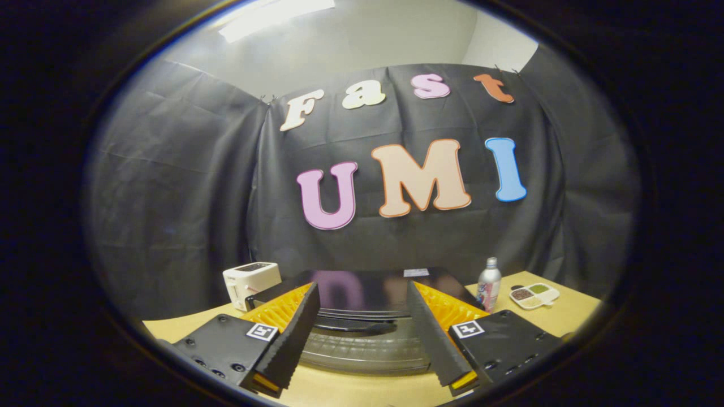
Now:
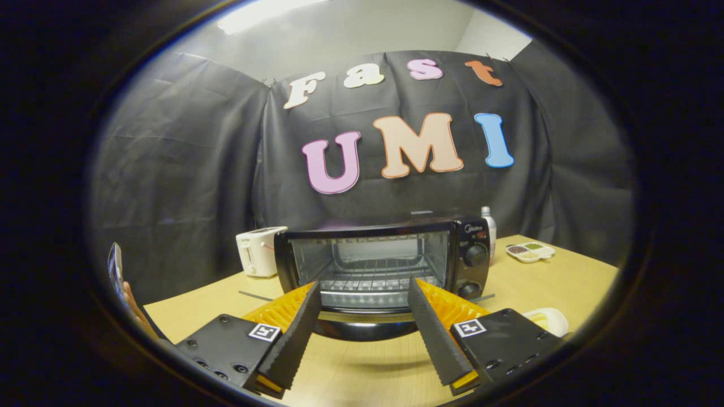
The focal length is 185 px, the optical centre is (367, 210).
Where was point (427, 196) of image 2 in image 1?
[429, 237]
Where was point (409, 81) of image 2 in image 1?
[413, 101]
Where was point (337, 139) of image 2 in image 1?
[332, 170]
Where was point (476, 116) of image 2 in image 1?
[487, 142]
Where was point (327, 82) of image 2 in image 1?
[325, 101]
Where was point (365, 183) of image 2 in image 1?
[361, 220]
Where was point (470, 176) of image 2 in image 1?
[478, 213]
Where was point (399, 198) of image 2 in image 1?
[399, 239]
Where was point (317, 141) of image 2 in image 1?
[312, 170]
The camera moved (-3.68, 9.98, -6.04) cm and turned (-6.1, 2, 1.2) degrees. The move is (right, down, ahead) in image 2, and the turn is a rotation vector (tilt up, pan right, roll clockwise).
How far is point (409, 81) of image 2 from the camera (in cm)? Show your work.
Same point in image 1: (413, 101)
Lens distortion: too large to triangulate
Estimated depth: about 67.7 cm
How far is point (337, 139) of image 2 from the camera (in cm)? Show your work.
Same point in image 1: (332, 170)
Lens distortion: too large to triangulate
Estimated depth: about 77.2 cm
